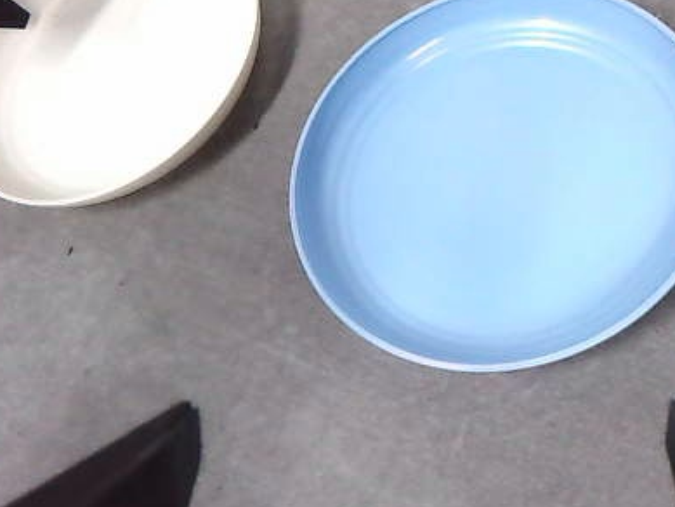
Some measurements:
Which way the blue plate at (507,186) moves to reach the white plate at (82,105), left or right in the image: left.
In image terms, the vertical direction the white plate at (82,105) must move to reach the blue plate at (507,186) is down.
